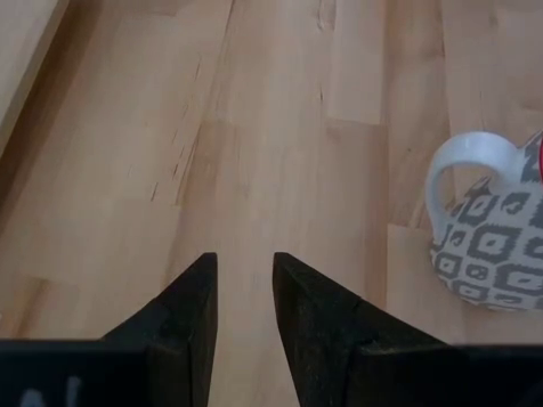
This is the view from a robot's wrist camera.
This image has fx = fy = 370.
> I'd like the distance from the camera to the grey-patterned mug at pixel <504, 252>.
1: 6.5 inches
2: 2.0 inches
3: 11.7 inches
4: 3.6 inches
1
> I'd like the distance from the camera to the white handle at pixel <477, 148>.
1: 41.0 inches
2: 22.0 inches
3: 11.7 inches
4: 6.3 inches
4
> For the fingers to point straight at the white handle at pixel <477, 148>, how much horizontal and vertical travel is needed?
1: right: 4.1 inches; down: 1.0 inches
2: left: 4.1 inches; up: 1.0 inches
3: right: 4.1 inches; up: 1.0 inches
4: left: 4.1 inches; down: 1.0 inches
3
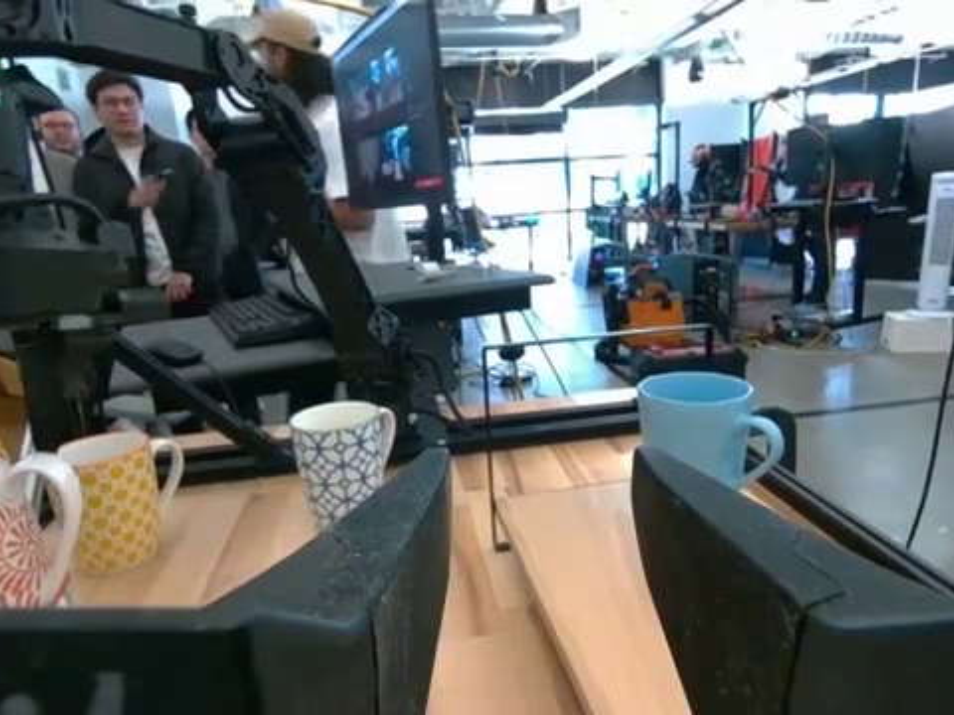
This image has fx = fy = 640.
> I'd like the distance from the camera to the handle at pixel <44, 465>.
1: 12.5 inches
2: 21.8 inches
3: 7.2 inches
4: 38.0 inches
1
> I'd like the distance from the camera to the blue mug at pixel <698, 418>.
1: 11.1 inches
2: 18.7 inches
2
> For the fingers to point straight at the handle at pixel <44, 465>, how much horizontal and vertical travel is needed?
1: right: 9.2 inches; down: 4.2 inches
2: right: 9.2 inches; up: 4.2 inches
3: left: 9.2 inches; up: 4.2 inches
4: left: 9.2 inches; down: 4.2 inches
4
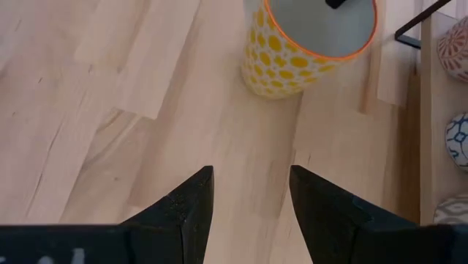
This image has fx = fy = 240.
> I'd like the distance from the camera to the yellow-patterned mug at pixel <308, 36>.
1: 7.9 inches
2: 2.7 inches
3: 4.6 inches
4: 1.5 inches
1
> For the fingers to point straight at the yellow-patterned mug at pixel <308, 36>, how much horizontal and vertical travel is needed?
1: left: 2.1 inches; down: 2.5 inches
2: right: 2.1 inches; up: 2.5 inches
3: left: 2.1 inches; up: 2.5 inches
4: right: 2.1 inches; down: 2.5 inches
2
